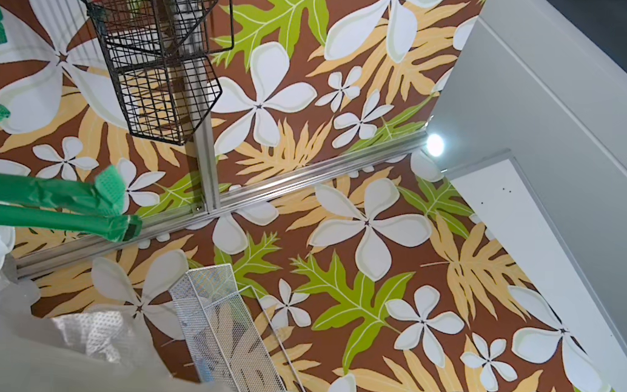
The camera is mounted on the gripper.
Input: Estimate how far from the lens pixel [254, 360] is. Report lengths in centimeters. Tell me briefly.
Output: Around 71.1cm.
Input: Estimate how far from the lens pixel [73, 82] is. Report lengths in centimeters. Tell me briefly.
Output: Around 55.8cm.
Input: Estimate how far from the lens pixel [356, 381] is. Report lengths in centimeters. Tell me briefly.
Output: Around 71.1cm.
Input: Estimate how far from the lens pixel [242, 121] is. Report lengths in centimeters. Tell me briefly.
Output: Around 75.6cm.
Input: Estimate how far from the lens pixel [460, 369] is. Report lengths in centimeters. Tell me briefly.
Output: Around 74.6cm.
Input: Estimate how far from the lens pixel [255, 382] is. Report lengths in centimeters. Tell me briefly.
Output: Around 68.8cm.
Input: Could you work out the distance between pixel [460, 369] and pixel [255, 382] (centimeters)? Tell me briefly.
Output: That's roughly 37.5cm.
